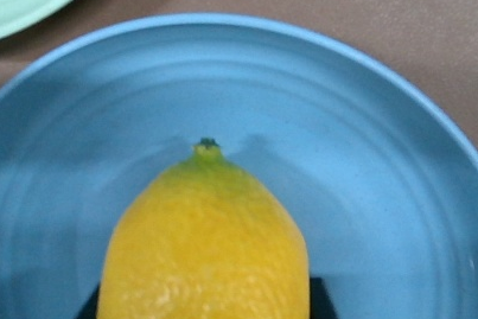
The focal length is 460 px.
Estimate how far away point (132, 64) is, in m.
0.141
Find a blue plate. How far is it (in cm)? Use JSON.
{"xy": [401, 210], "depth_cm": 14.4}
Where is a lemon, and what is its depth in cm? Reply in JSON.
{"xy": [204, 301], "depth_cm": 10.3}
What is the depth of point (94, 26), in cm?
15.7
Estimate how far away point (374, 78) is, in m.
0.136
